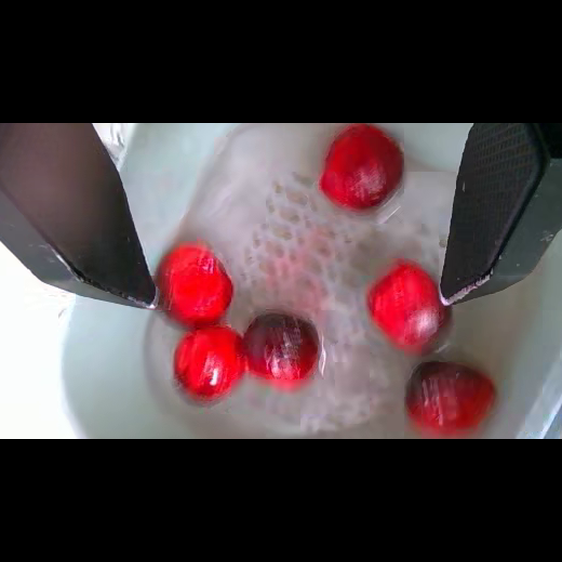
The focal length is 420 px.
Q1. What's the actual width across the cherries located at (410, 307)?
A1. 0.028 meters

